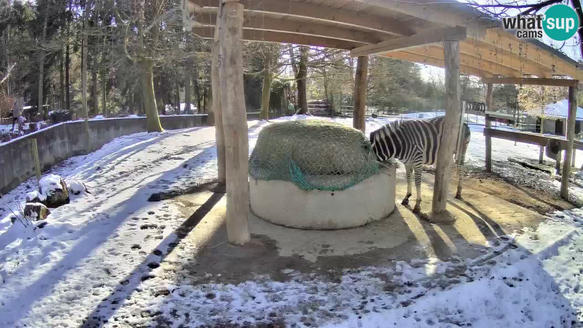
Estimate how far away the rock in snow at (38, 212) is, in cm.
585.5
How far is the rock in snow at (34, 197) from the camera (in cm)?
649.2
